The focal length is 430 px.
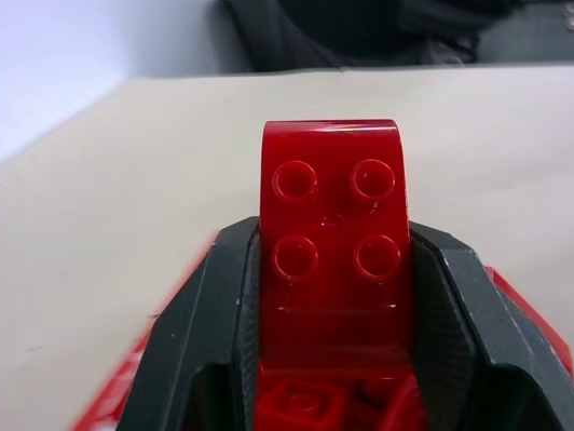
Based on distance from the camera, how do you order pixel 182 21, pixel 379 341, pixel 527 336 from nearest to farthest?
1. pixel 527 336
2. pixel 379 341
3. pixel 182 21

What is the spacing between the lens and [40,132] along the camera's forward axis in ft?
1.921

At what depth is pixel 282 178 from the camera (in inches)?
3.54

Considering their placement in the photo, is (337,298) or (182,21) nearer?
(337,298)

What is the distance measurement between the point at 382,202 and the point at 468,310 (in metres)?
0.031

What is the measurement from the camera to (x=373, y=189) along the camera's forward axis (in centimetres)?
8.8

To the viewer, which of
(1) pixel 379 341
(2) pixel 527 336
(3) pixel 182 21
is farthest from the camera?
(3) pixel 182 21

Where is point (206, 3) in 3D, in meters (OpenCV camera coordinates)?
(-0.163, -0.431, 0.858)

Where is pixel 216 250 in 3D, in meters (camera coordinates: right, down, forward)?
(-0.013, 0.006, 0.079)

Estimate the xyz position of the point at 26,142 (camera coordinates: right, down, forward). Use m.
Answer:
(-0.346, -0.098, 0.570)

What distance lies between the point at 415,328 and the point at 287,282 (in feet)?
0.088

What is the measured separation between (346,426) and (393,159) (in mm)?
108

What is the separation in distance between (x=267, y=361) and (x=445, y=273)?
0.040 meters

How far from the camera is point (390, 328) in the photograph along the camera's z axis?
84 millimetres

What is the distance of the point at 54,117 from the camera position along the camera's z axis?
602mm

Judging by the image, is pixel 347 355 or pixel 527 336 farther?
pixel 347 355

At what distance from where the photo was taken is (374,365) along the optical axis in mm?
85

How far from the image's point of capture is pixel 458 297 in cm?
6.7

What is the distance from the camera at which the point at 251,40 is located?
948 mm

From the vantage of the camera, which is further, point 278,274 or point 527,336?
point 278,274

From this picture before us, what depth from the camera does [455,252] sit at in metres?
0.076

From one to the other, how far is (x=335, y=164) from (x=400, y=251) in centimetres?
2.3
